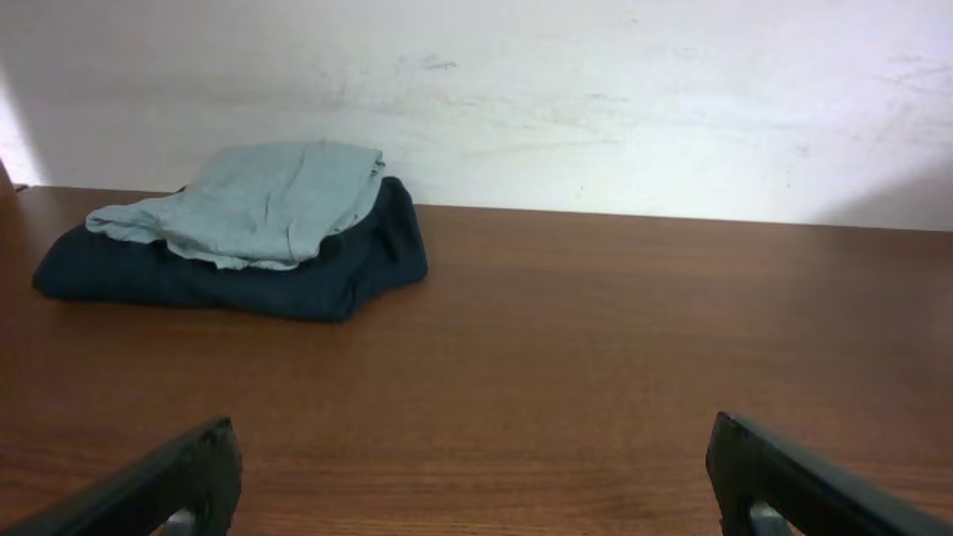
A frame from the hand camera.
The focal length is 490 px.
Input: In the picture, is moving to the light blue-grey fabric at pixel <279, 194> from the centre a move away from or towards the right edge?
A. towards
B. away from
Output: B.
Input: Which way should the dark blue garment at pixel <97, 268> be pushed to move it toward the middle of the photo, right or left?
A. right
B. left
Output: A.
